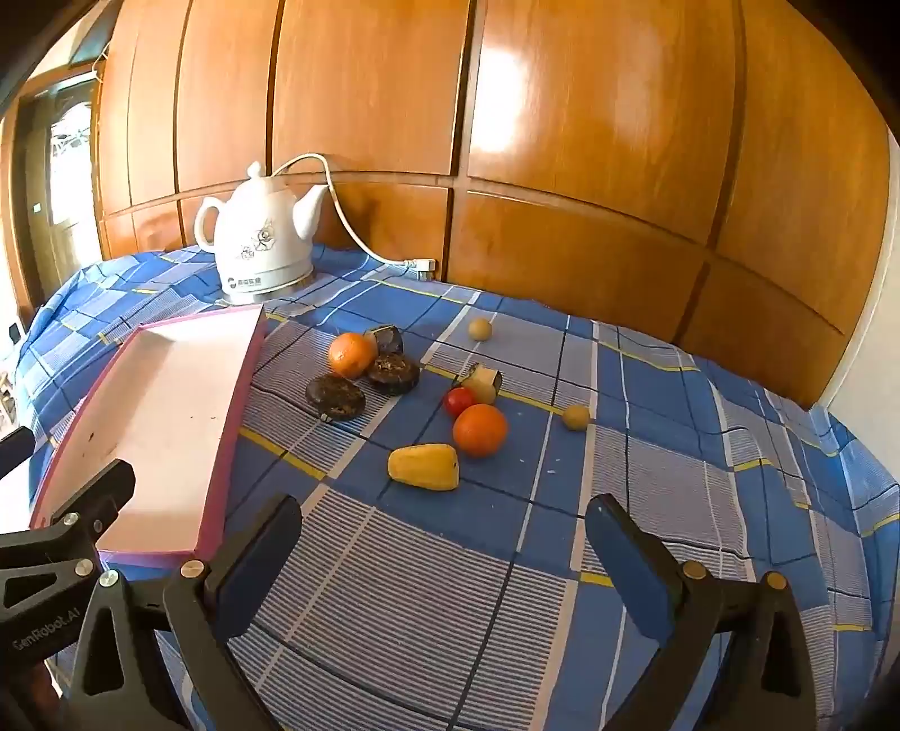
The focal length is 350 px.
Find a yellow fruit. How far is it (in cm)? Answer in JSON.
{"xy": [420, 465], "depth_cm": 22.3}
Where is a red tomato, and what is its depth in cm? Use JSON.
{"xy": [457, 399], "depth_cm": 28.0}
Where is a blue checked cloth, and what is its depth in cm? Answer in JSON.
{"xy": [467, 608], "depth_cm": 17.4}
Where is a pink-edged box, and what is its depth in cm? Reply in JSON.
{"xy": [163, 407], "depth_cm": 27.2}
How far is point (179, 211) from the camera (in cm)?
63.1
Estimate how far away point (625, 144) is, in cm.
30.8
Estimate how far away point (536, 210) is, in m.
0.42
